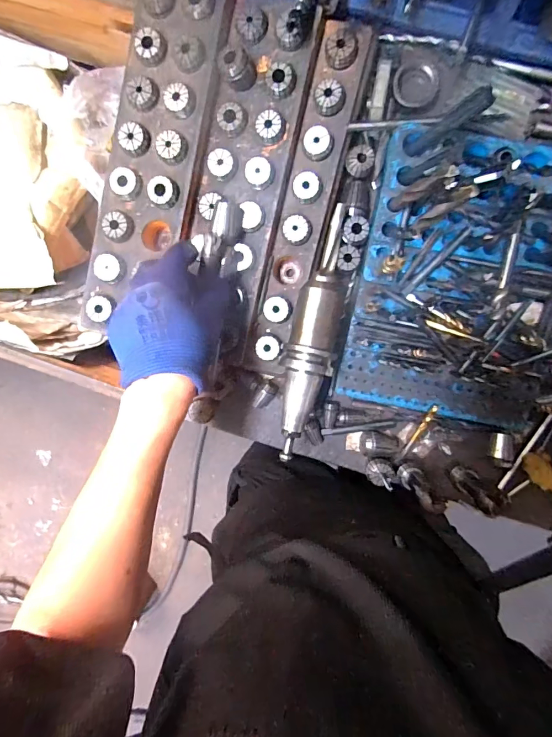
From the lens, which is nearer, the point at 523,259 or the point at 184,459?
the point at 523,259

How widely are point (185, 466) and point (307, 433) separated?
94.6cm

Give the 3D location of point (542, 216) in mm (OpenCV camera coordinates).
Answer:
(277, -158, 414)

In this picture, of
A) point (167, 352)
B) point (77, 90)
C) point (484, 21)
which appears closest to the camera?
point (167, 352)

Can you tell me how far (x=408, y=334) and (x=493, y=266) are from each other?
0.360ft

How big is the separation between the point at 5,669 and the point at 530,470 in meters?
0.545

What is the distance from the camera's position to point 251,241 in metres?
0.437

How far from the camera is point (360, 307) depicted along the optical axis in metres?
0.448

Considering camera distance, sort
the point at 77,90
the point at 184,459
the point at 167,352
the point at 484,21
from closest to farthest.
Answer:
the point at 167,352
the point at 484,21
the point at 77,90
the point at 184,459

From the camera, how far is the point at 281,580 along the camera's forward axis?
13.71 inches

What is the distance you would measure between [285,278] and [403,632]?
36.5cm

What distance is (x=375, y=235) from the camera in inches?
17.05

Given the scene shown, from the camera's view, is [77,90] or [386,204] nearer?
[386,204]

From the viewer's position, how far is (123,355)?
353 millimetres

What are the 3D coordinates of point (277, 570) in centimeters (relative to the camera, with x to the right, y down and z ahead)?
(0.1, 18.5, 36.4)

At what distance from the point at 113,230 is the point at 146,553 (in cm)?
32.2

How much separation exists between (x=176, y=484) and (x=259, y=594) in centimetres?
107.4

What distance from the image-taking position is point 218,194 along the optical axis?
0.428 meters

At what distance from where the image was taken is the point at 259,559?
395 mm

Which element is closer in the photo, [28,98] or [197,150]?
[197,150]

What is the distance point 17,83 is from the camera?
28.00 inches

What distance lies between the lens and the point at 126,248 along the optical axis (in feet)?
1.409

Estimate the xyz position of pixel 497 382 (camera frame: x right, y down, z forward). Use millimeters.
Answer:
(258, 16, 461)
